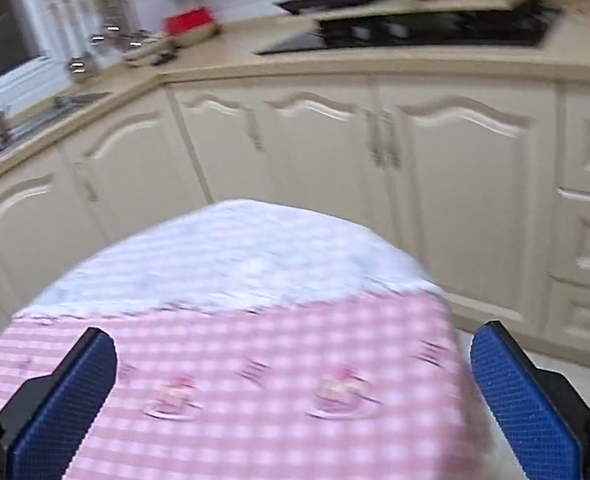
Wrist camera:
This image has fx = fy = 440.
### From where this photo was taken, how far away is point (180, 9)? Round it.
Maybe 75 inches.

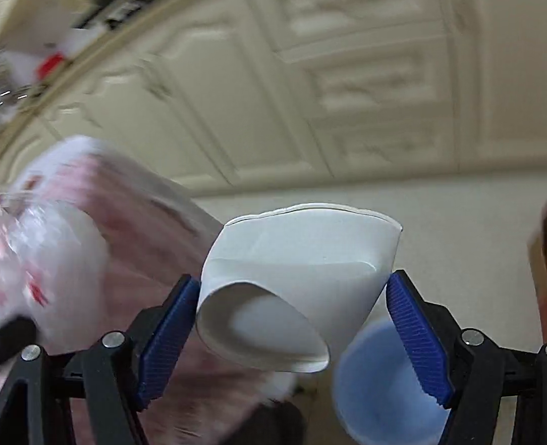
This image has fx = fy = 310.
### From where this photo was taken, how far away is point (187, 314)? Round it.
Maybe 4 inches.

